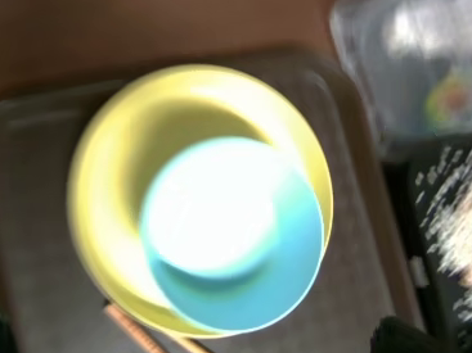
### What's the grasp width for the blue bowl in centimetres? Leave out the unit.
11.8

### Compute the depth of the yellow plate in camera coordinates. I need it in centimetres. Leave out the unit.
30.4

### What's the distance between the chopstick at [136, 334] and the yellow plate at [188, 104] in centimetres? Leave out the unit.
16.5

